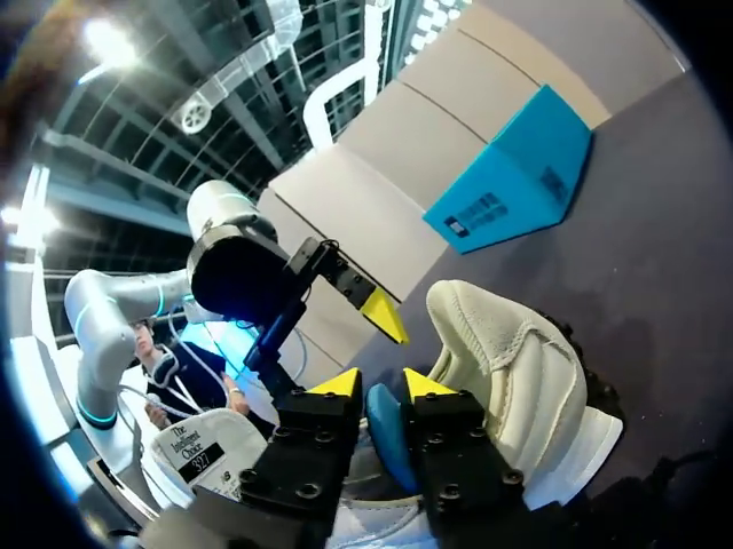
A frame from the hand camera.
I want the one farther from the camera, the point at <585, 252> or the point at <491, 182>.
the point at <491, 182>
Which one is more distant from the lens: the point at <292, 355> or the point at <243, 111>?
the point at <243, 111>
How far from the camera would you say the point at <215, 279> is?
14 cm
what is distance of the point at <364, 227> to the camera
162 cm
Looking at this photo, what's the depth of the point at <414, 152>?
172 cm
